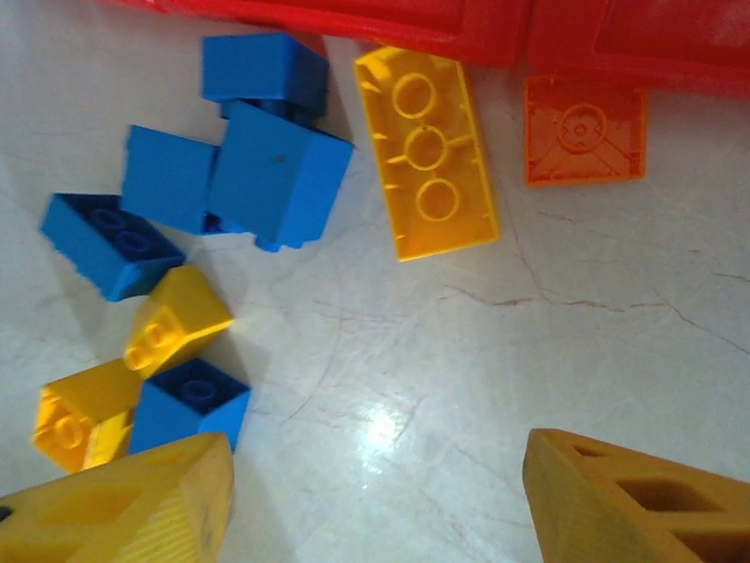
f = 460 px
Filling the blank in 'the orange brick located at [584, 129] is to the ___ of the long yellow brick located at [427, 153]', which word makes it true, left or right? right
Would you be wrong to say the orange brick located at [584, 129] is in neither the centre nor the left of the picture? no
